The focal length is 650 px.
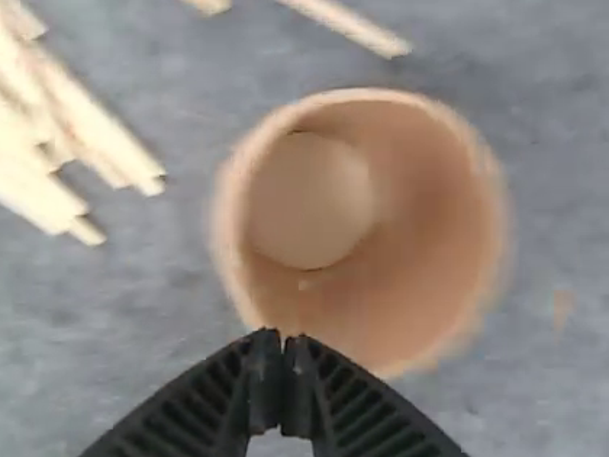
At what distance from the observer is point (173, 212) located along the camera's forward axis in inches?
10.07

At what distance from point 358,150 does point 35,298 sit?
133 mm

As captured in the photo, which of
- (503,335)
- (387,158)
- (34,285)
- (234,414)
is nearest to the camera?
(234,414)

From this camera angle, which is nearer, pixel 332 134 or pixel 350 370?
pixel 350 370

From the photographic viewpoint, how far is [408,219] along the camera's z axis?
0.22m

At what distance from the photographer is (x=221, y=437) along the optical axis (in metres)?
0.10

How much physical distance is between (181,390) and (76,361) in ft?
0.54

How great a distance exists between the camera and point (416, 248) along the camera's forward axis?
0.694 feet

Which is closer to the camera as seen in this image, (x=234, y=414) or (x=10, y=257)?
(x=234, y=414)

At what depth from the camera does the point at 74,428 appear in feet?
0.85

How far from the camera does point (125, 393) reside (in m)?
0.26

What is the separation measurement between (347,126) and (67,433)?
0.529ft

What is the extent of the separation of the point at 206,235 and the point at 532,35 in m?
0.16

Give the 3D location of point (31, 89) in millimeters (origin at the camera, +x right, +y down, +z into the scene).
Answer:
(-95, -48, 234)

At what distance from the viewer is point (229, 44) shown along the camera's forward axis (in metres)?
0.25

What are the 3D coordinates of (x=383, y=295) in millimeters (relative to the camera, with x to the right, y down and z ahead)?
(26, 22, 211)

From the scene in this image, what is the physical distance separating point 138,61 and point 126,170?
0.132 ft

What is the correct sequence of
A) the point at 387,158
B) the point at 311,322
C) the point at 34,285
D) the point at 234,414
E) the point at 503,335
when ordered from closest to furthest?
the point at 234,414
the point at 311,322
the point at 387,158
the point at 34,285
the point at 503,335

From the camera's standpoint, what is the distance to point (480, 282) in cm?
17.6

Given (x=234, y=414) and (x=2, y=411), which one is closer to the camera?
(x=234, y=414)

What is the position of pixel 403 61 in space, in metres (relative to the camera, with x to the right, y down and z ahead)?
(0.040, -0.068, 0.265)

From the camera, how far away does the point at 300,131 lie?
9.46 inches

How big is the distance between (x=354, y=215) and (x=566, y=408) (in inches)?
5.77
